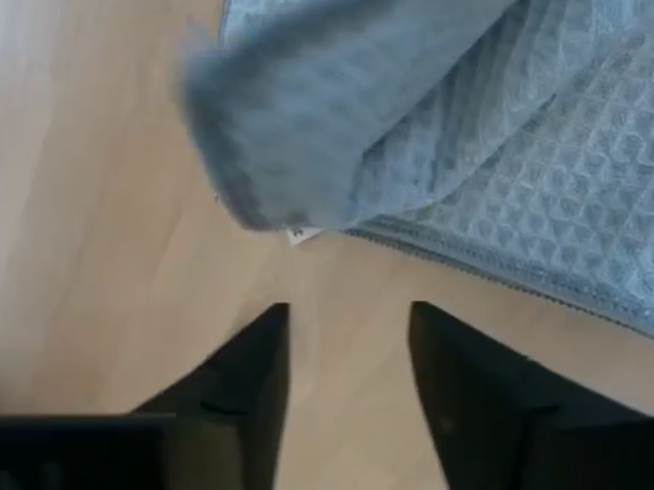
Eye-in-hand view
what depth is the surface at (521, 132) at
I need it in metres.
0.149
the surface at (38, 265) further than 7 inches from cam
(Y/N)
Y.
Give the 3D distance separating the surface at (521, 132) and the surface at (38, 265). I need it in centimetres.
24.8
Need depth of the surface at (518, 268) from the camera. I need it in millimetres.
153
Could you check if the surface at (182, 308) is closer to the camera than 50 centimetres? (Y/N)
Y.
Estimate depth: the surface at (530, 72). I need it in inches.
5.1
